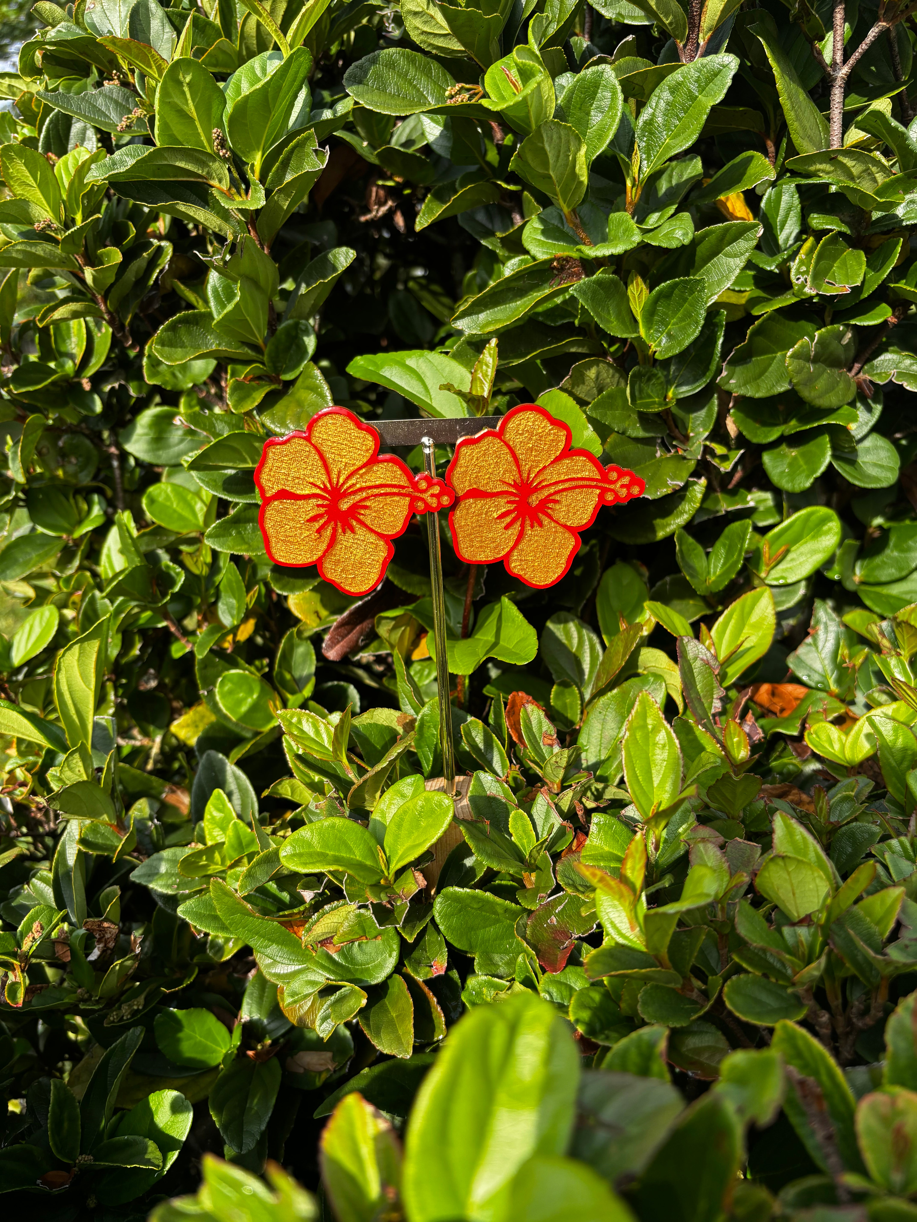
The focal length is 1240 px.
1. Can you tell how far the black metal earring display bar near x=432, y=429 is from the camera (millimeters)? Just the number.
451
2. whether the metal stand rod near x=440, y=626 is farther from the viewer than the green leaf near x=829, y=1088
yes
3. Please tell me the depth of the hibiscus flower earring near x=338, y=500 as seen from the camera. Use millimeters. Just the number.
458
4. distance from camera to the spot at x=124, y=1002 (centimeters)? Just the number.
48.0
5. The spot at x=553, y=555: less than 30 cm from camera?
no
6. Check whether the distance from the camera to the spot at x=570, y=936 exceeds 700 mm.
no
